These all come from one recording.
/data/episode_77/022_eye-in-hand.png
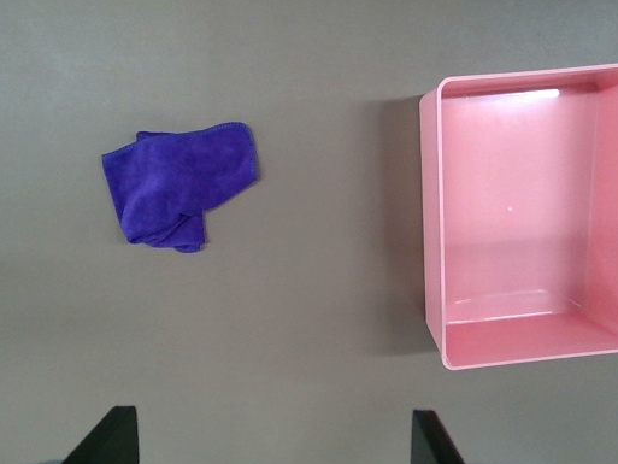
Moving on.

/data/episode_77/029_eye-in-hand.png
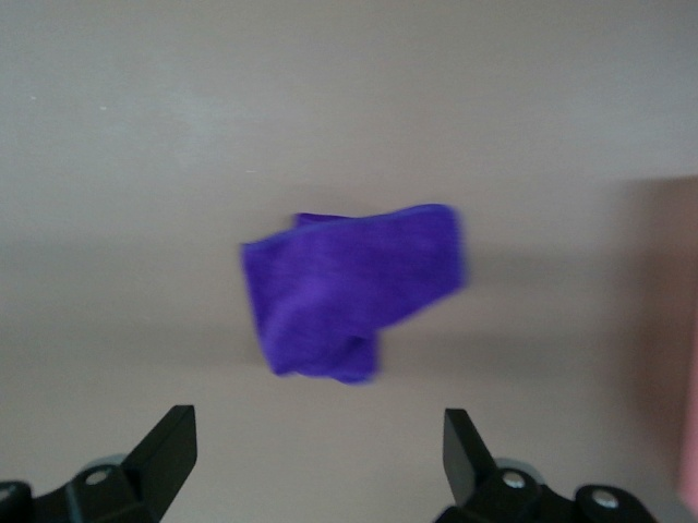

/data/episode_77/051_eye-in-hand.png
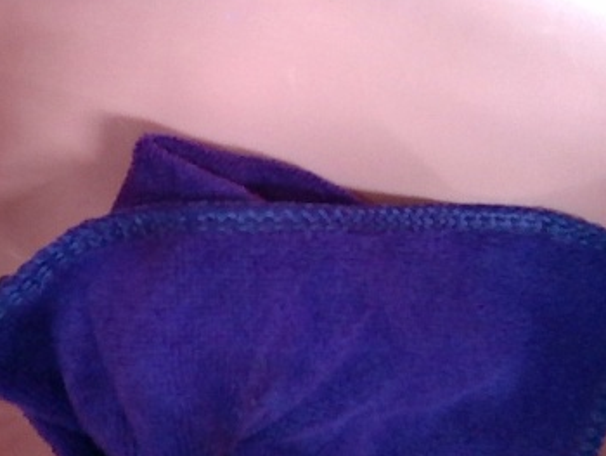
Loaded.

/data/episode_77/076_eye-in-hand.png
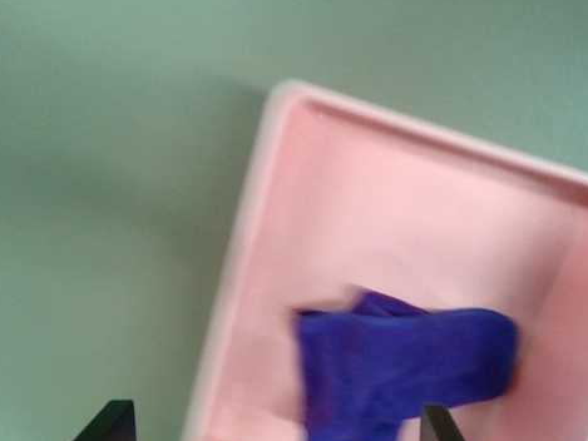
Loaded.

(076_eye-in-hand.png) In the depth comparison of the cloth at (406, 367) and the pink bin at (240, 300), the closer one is the pink bin.
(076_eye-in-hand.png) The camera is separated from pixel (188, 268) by 38.7cm.
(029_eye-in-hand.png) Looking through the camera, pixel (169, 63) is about 32.4cm away.
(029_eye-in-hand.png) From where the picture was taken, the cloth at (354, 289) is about 32.8cm away.
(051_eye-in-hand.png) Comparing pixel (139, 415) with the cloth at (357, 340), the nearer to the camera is pixel (139, 415).
